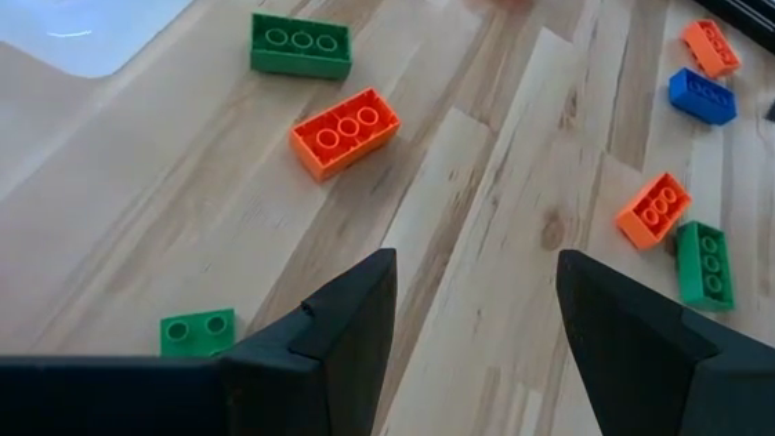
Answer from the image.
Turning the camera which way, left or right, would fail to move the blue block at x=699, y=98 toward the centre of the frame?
left
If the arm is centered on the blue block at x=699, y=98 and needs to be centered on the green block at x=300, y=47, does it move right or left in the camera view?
left
